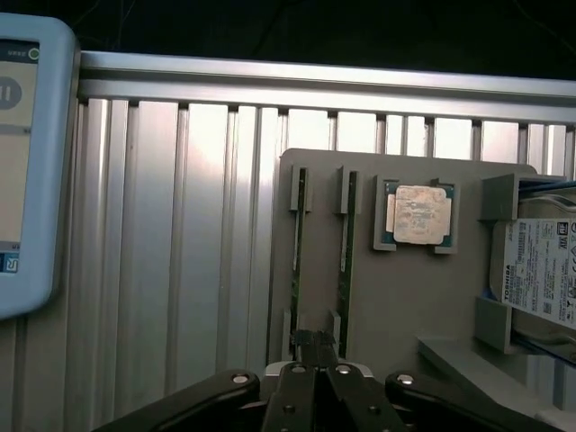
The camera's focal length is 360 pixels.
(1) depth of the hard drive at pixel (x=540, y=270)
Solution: Close to 22.1 cm.
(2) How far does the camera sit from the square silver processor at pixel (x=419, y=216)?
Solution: It's about 26.6 cm away.
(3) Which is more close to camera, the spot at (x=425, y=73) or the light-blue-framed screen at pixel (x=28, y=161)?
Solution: The light-blue-framed screen at pixel (x=28, y=161).
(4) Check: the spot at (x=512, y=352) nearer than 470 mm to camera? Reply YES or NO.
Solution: YES.
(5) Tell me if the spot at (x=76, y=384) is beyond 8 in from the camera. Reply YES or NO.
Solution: YES.
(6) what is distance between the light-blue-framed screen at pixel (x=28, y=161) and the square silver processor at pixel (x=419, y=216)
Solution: 28.4 cm or so.
